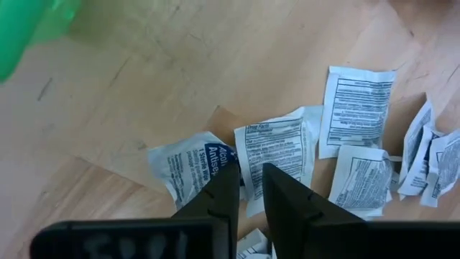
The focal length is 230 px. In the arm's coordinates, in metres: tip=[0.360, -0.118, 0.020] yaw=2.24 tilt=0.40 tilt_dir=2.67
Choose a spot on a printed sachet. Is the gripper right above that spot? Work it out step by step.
Printed sachet: at (277, 155)
Going straight down, the gripper lands at: (248, 168)
Error right in the image: about 0.015 m
Error up in the image: about 0.005 m
Image right, in the arm's axes = (cos(yaw), sin(yaw)) = (cos(2.24), sin(2.24)) = (-0.620, 0.784)
Image up, in the arm's axes = (-sin(yaw), cos(yaw)) = (-0.784, -0.620)
Move = error right * image right + error up * image up = 0.015 * (-0.620, 0.784) + 0.005 * (-0.784, -0.620) = (-0.013, 0.009) m
Target = tip + move = (0.360, -0.118) + (-0.013, 0.009) = (0.347, -0.109) m
Length of the move = sqrt((-0.013)^2 + 0.009^2) = 0.016 m
Lined up (within 0.02 m)? 0.016 < 0.02, so yes
